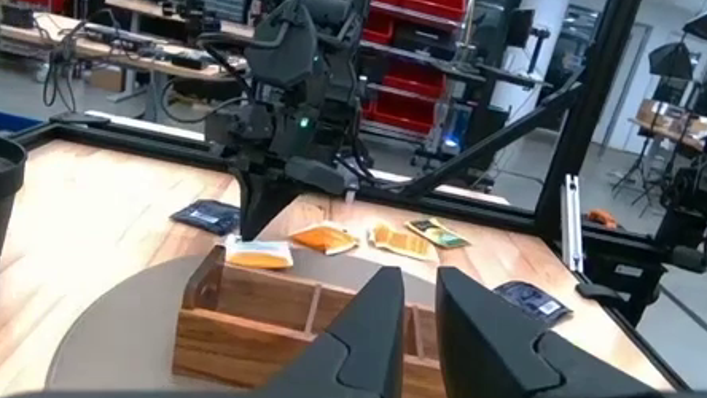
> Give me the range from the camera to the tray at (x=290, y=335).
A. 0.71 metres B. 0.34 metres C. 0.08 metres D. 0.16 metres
B
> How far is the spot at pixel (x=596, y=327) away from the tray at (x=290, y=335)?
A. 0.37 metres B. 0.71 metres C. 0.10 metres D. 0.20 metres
A
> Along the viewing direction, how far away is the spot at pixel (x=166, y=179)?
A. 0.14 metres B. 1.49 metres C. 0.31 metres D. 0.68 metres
D
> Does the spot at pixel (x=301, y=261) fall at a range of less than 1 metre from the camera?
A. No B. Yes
B
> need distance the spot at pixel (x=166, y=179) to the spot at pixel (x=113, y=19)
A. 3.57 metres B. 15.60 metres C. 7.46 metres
A
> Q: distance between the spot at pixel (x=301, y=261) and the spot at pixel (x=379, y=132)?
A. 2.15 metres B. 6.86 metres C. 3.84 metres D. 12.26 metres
C
